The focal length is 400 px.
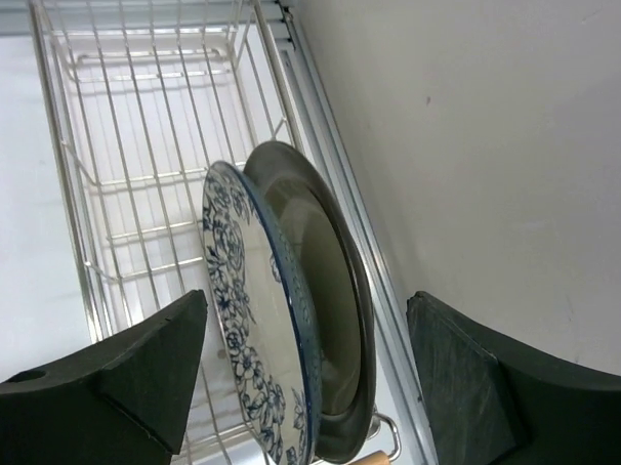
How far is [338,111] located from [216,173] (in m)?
0.278

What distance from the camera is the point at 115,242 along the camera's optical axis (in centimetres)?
39.3

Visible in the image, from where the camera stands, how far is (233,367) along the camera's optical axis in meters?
0.380

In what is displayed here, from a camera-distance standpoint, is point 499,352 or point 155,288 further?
point 155,288

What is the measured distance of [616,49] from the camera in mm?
233

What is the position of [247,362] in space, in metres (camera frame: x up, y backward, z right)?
(-0.114, -0.353, -0.055)

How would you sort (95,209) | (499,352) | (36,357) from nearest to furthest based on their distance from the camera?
(499,352), (36,357), (95,209)

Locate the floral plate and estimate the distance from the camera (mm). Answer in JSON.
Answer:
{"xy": [248, 328], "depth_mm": 340}

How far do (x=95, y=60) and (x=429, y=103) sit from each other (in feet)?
1.138

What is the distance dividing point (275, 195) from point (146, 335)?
0.580ft

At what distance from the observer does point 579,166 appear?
26.8 cm

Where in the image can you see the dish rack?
(66, 143)

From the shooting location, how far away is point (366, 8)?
425 millimetres

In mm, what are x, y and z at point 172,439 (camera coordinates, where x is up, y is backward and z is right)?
(-57, -110, -38)

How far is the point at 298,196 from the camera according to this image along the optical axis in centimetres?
24.6

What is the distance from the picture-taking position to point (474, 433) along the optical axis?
3.50 inches

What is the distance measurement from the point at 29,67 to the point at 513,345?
49.9cm

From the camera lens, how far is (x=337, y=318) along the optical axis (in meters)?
0.233

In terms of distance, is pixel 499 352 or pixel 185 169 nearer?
pixel 499 352
